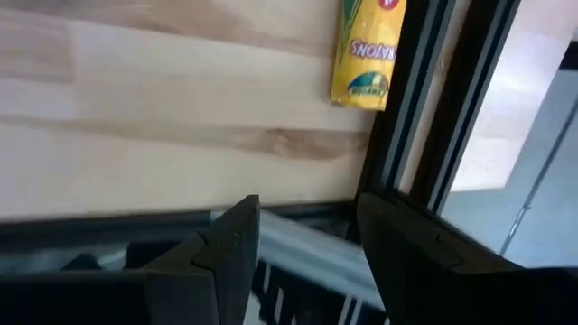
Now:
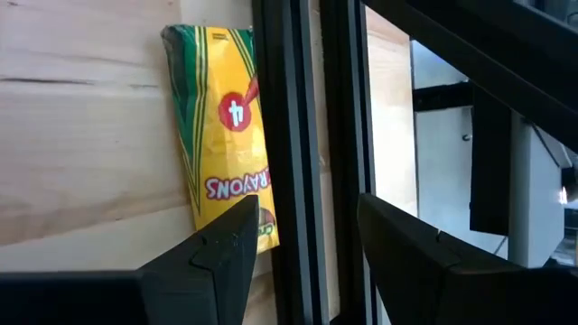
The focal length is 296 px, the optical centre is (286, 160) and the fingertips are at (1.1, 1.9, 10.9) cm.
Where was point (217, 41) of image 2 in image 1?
out of view
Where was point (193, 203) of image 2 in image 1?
[337, 58]
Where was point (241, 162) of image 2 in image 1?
[381, 33]
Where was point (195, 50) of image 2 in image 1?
out of view
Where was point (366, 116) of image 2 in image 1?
[500, 32]
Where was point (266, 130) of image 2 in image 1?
[405, 18]
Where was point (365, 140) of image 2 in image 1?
[489, 58]
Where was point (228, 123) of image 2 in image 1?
[380, 0]
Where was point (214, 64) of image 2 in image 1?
out of view
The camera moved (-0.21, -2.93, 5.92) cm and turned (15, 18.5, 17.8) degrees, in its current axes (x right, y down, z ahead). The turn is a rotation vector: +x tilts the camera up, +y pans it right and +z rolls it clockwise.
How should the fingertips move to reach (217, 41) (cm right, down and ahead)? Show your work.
Match in image 1: out of view, so can't triangulate
Depth by eye ≈ 11.2 cm
Right of the camera = (x - centre x) × depth / focal length = (217 - 286) × 11.2 / 296 = -2.6 cm
Down from the camera = (y - centre y) × depth / focal length = (41 - 160) × 11.2 / 296 = -4.5 cm
From the fingertips = (right, down, depth) - fingertips = (-2.6, -4.5, 11.2) - (1.1, 1.9, 10.9) = (-3.7, -6.4, 0.3) cm
Between the fingers? no
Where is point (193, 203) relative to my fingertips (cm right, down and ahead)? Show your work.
Match in image 1: (337, 58)
Lens distortion: small
Corrected for the turn = (337, 58) rotated by (-15, -18.5, -17.8) degrees = (221, 143)
Shift in y = 143 - 203 = -60 px
Pixels from centre = 143 - 160 = -17 px
Depth = (focal length × move down - pixels from centre × move ahead) / shift = (296 × (-2.93) - (-17) × 5.92) / (-60) = (-867.28 - (-100.64)) / (-60) = -766.64 / (-60) = 12.8 cm
Right of the camera = (x - centre x) × depth / focal length = (193 - 286) × 12.8 / 296 = -4.0 cm
Down from the camera = (y - centre y) × depth / focal length = (203 - 160) × 12.8 / 296 = 1.9 cm
From the fingertips = (right, down, depth) - fingertips = (-4.0, 1.9, 12.8) - (1.1, 1.9, 10.9) = (-5.1, 0.0, 1.9) cm
Between the fingers? no
